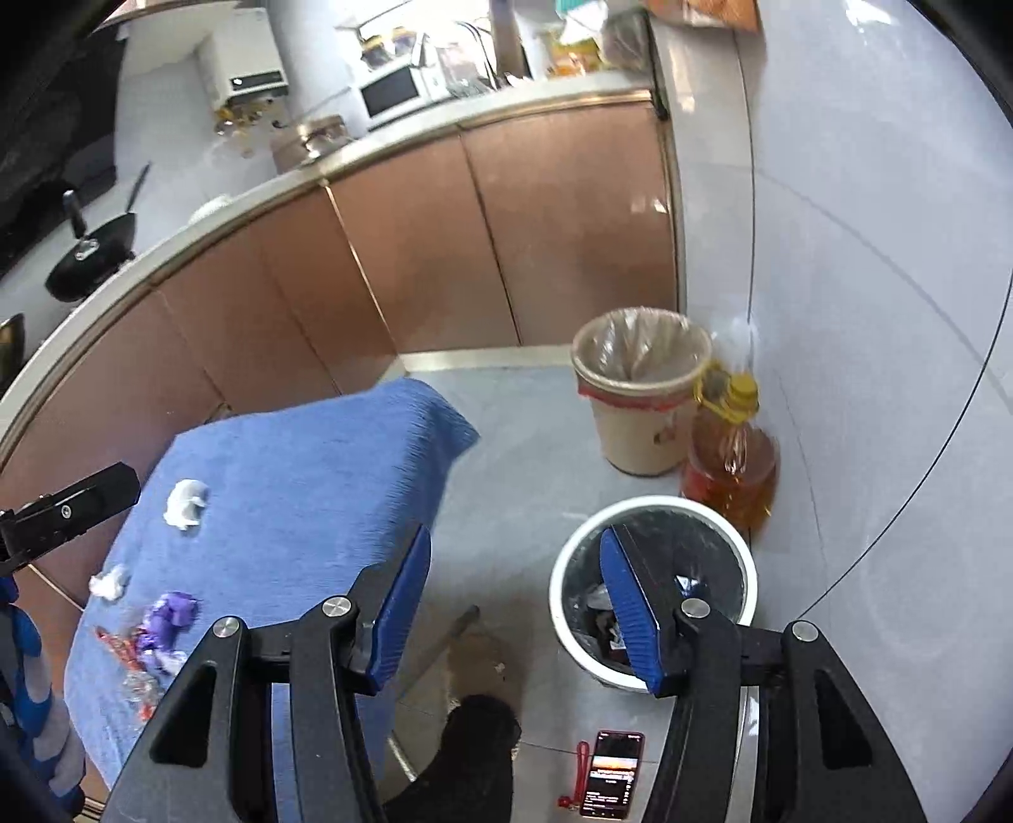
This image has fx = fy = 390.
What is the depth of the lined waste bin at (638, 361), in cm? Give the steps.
Actual span ≈ 34.6 cm
Opposite edges: (613, 464), (652, 308)
Span in pixels = √((652 − 613)² + (464 − 308)²) = 161 px
Depth = focal length × actual span ÷ span in pixels = 390 × 34.6 ÷ 161 = 83.8 cm
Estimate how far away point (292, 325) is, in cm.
85.6
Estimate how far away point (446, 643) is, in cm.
63.1
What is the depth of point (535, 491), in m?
0.867
